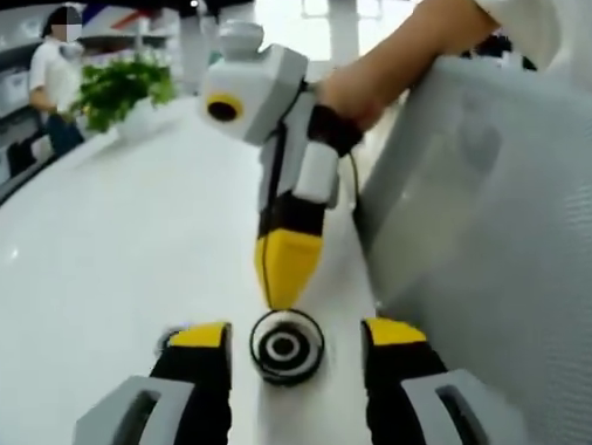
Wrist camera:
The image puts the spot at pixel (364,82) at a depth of 18.7 cm.
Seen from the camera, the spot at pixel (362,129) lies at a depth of 20.8 cm.
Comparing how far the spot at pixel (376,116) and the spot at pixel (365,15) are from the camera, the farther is the spot at pixel (365,15).
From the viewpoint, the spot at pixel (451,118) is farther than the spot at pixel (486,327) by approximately 5.2 cm.
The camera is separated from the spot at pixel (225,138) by 53.8 cm.
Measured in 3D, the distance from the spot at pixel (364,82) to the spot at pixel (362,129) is 4.3 cm.
